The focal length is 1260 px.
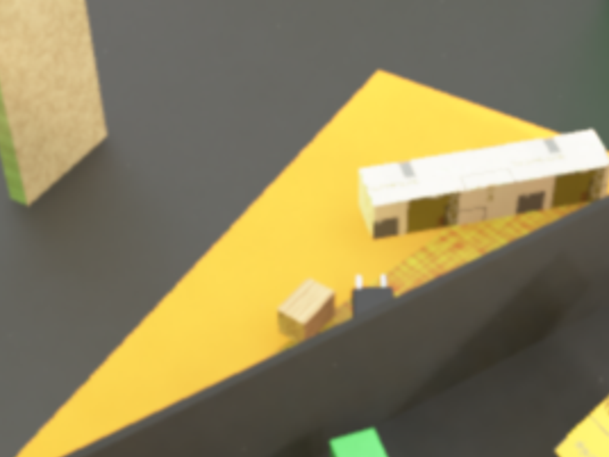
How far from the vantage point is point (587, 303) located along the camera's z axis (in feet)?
3.070

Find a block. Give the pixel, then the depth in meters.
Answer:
(305, 310), 0.927 meters

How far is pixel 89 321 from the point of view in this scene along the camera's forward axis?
2004mm

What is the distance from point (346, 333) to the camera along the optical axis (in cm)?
79.0

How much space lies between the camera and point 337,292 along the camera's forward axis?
975 mm

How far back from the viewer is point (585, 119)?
234.4 centimetres

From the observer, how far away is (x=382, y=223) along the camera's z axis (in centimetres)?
100.4

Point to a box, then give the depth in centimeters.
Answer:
(482, 185), 100.1 centimeters

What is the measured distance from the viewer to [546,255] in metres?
0.863
